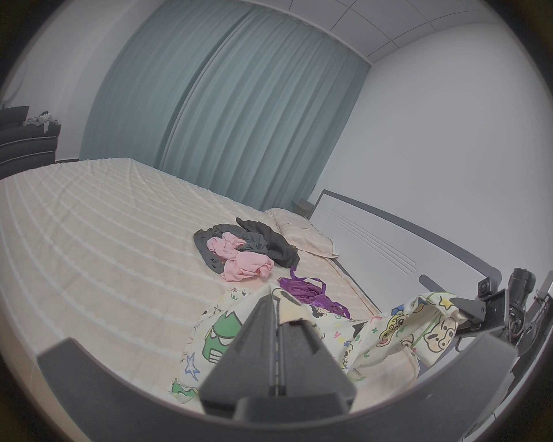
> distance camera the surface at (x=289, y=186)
1.79 m
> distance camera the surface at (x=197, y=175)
1.48 m
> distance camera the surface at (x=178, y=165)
1.40 m
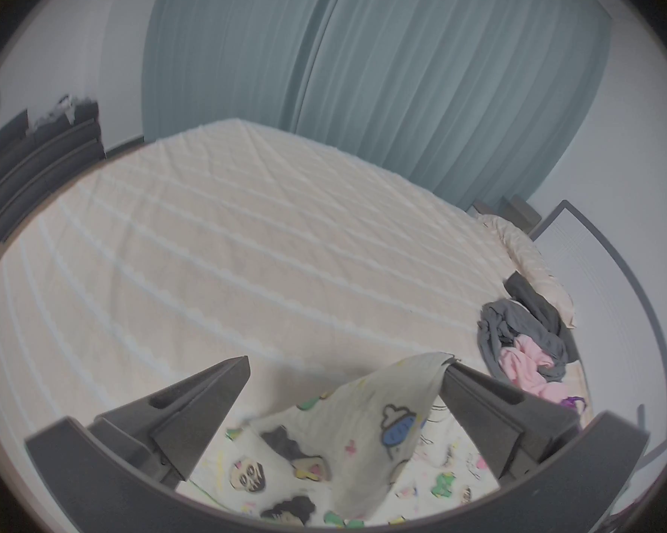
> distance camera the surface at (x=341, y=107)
0.95 m
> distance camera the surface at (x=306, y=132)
1.09 m
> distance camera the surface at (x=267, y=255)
0.32 m
